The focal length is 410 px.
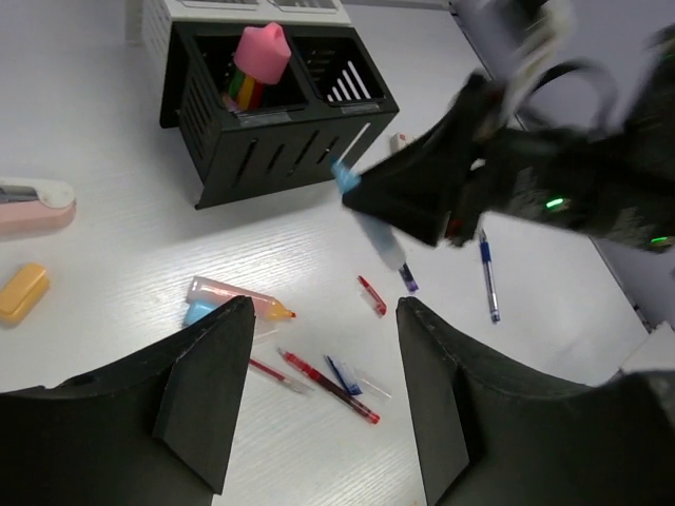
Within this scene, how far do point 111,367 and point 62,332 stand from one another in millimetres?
296

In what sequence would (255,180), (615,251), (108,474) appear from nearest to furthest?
(108,474)
(255,180)
(615,251)

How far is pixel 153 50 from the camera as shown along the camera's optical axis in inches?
16.00

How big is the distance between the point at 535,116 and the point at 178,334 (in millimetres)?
853

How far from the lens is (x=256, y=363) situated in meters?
0.38

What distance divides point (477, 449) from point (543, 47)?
20.9 centimetres

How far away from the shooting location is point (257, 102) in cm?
36.6

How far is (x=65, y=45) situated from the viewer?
0.42 metres

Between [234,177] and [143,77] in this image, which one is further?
[143,77]

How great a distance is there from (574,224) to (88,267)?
1.210 feet

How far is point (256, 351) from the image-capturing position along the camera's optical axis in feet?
1.26

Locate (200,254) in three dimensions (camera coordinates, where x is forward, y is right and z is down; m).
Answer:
(0.397, -0.134, -0.004)

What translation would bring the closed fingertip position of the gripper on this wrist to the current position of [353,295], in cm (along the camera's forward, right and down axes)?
(30.6, 2.1, 2.5)

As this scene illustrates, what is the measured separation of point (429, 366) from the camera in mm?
98

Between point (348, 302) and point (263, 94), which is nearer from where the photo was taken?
point (263, 94)

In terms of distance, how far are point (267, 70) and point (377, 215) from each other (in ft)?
0.52

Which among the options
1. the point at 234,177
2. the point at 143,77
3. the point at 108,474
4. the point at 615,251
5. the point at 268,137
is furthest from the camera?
the point at 615,251

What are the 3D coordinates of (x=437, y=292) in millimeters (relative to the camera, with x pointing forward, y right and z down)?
(512, 120, 42)

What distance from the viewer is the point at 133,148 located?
407mm

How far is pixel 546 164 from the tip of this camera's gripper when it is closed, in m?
0.16

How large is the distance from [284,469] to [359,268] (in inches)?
8.67

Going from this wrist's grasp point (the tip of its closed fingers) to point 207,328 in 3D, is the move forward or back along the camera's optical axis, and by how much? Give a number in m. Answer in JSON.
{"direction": "back", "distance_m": 0.041}

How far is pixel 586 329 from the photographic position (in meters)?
0.62

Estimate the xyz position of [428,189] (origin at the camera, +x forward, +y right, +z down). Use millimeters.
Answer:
(265, 57, -45)

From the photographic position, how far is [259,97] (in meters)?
0.36

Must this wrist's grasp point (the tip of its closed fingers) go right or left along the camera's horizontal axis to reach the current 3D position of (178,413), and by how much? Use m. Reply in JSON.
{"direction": "left", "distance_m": 0.027}
